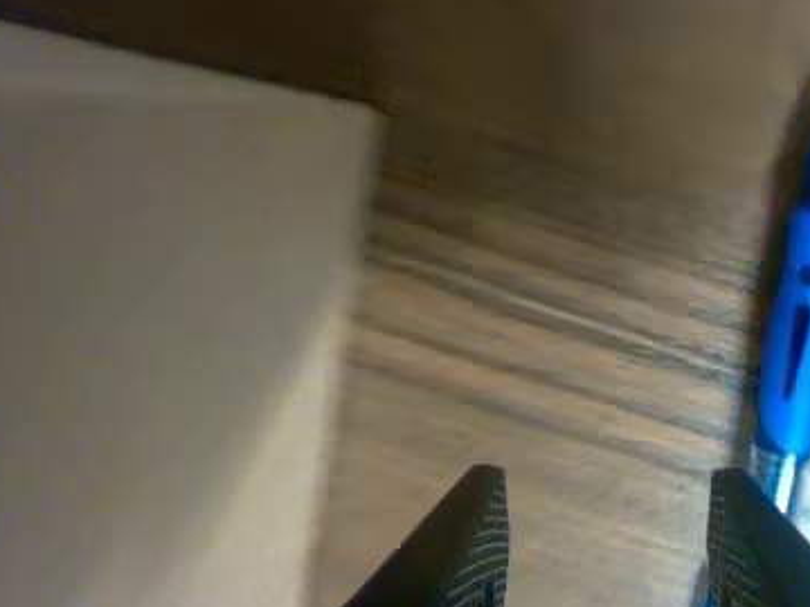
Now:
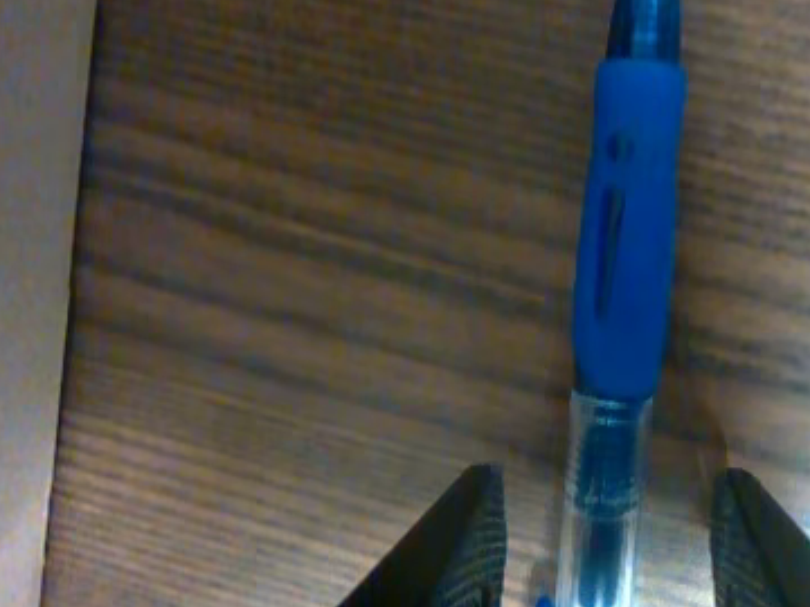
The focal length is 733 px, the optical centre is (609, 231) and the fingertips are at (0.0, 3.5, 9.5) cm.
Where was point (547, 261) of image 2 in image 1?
[732, 342]
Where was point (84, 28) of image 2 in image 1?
[367, 141]
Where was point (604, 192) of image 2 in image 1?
[795, 306]
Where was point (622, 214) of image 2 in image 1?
[808, 323]
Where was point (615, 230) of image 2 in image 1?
[803, 335]
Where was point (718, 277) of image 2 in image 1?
out of view
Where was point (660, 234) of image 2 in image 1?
out of view
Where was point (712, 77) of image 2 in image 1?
out of view
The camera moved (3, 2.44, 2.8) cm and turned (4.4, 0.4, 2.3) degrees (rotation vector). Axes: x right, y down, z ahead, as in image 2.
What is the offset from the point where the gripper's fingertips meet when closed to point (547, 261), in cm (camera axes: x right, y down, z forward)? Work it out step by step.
Same point in image 1: (732, 342)
Lens distortion: small
Corrected for the turn = (732, 342) rotated by (-4.4, -0.4, -2.3) degrees = (734, 395)
Parallax in x = 734 - 547 = 187 px
Pixels from centre = 734 - 609 = 125 px
Depth = (focal length * move right - pixels from centre * move ahead) / parallax = (733 * 3 - 125 * 2.8) / 187 = (2199 - 350) / 187 = 1849 / 187 = 9.9 cm
Right of the camera = (x - centre x) * depth / focal length = (547 - 609) * 9.9 / 733 = -0.8 cm
Down from the camera = (y - centre y) * depth / focal length = (261 - 231) * 9.9 / 733 = 0.4 cm
From the fingertips = (right, down, depth) - fingertips = (-0.8, 0.4, 9.9) - (0.0, 3.5, 9.5) = (-0.8, -3.1, 0.4) cm
Between the fingers? no
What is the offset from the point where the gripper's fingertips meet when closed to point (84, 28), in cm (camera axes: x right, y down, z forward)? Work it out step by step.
Same point in image 1: (367, 141)
Lens distortion: small
Corrected for the turn = (367, 141) rotated by (-4.4, -0.4, -2.3) degrees = (360, 207)
Parallax in x = 360 - 84 = 276 px
Pixels from centre = 360 - 609 = -249 px
Depth = (focal length * move right - pixels from centre * move ahead) / parallax = (733 * 3 - (-249) * 2.8) / 276 = (2199 - (-697.2)) / 276 = 2896.2 / 276 = 10.5 cm
Right of the camera = (x - centre x) * depth / focal length = (84 - 609) * 10.5 / 733 = -7.5 cm
Down from the camera = (y - centre y) * depth / focal length = (28 - 231) * 10.5 / 733 = -2.9 cm
From the fingertips = (right, down, depth) - fingertips = (-7.5, -2.9, 10.5) - (0.0, 3.5, 9.5) = (-7.5, -6.4, 1.0) cm
Between the fingers? no
